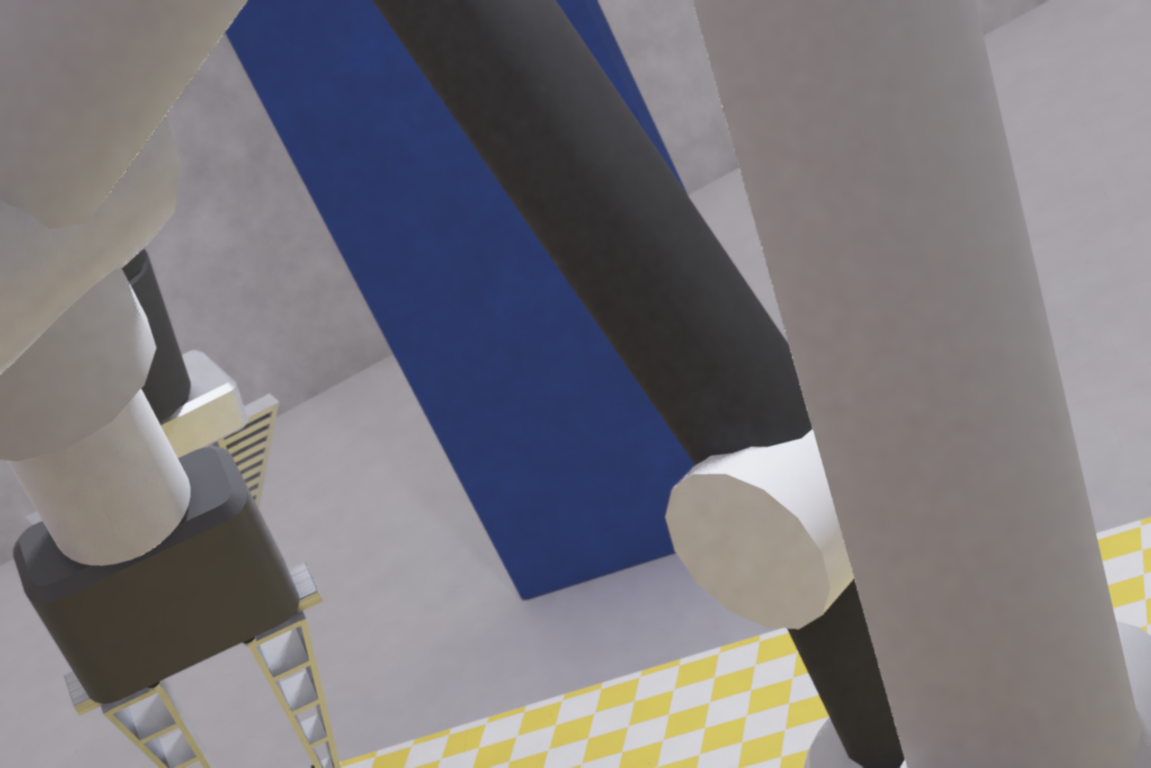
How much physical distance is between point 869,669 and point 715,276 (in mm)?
168

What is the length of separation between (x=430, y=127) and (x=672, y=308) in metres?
1.812

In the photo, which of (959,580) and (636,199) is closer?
(959,580)

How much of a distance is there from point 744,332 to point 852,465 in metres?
0.304

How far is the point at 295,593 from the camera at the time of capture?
879mm

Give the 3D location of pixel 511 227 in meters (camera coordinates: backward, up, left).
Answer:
(-2.827, 0.164, 0.068)

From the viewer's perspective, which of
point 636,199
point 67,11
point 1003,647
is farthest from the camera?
point 636,199

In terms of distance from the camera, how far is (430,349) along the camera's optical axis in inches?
114.51

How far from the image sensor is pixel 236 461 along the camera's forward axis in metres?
1.352

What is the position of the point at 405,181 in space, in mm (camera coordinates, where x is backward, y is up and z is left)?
(-2821, 213, 178)

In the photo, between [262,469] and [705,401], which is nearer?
[705,401]

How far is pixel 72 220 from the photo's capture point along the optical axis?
0.733 meters

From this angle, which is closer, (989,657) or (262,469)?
(989,657)

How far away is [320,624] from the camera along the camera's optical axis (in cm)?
322.8

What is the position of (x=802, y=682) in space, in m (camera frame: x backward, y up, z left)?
(-1.228, -0.136, -0.104)

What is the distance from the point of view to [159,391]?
1.278 metres

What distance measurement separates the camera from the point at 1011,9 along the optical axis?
13.265 feet

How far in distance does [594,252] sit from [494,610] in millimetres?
2084

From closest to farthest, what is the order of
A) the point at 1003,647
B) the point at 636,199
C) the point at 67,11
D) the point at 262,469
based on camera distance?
the point at 67,11 < the point at 1003,647 < the point at 636,199 < the point at 262,469

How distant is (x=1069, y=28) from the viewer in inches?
153.93

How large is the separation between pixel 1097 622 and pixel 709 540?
0.308 metres

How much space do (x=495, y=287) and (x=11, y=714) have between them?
97.4 centimetres

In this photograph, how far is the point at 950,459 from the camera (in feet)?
2.287
